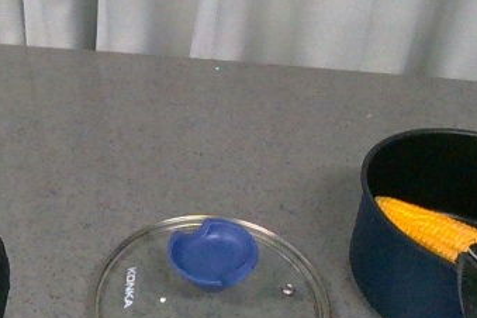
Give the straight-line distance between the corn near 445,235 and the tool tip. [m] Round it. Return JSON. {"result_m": 0.34}
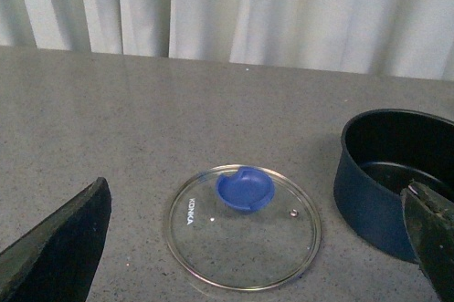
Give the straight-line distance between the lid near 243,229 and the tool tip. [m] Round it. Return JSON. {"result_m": 0.31}
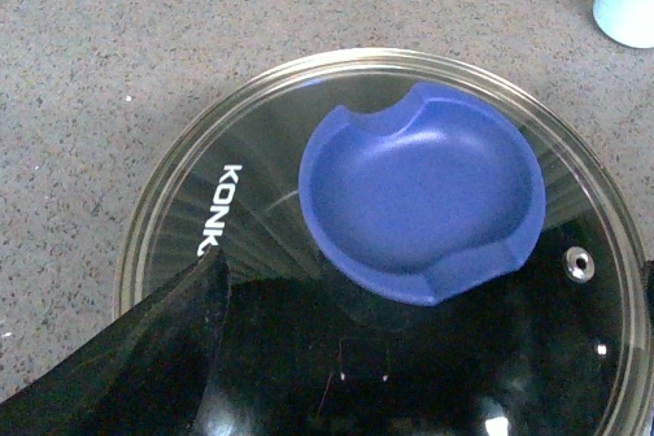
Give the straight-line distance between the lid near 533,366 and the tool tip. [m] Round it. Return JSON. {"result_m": 0.07}
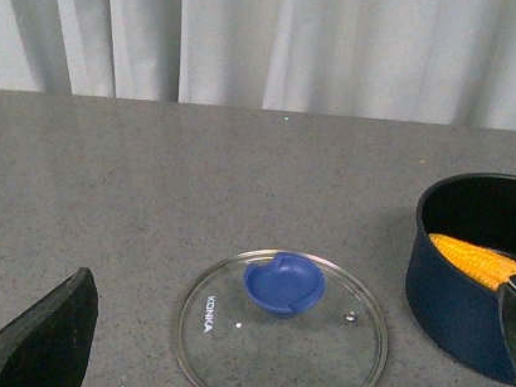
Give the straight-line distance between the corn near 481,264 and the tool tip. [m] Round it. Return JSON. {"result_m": 0.33}
